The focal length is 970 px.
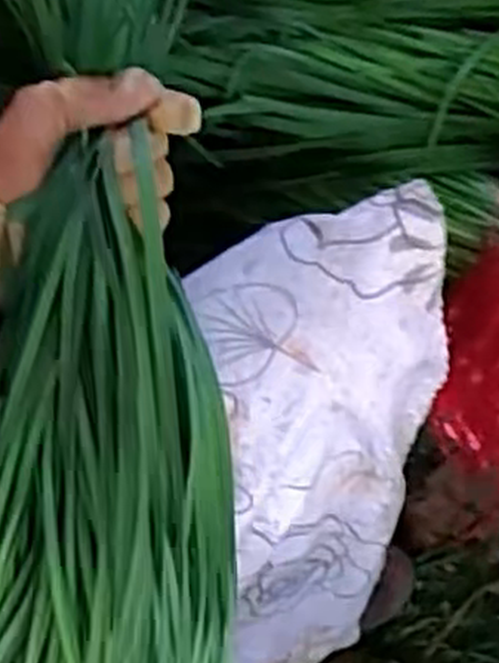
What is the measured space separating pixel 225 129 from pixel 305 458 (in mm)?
260

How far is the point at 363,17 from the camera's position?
0.68m

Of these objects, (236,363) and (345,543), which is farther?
(345,543)

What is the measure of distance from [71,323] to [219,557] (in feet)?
0.40

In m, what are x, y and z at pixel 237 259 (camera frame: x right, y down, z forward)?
(-0.006, -0.033, 0.481)

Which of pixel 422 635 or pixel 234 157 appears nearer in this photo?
pixel 234 157

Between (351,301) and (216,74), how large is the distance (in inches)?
9.69

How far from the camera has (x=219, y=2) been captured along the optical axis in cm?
67.2

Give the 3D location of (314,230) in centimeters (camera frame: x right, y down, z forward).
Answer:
(3.2, -4.7, 48.2)

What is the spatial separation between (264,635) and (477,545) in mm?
267

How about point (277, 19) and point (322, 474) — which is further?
point (277, 19)

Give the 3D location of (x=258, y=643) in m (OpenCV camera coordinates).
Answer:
(0.006, 0.223, 0.667)

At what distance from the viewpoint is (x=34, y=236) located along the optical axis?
0.45m

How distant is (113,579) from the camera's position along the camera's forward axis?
39.8 centimetres

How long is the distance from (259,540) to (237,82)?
30.1cm

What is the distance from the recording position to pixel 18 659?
41.6 centimetres

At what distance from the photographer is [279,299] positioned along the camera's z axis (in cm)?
46.1

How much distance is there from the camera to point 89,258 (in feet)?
1.39

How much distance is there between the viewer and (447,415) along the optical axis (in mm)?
631

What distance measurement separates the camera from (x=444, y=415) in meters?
0.63

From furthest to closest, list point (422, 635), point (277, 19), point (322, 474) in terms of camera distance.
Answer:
point (422, 635)
point (277, 19)
point (322, 474)

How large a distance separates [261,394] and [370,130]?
25.6 centimetres

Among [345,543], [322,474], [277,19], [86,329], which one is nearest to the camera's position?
[86,329]
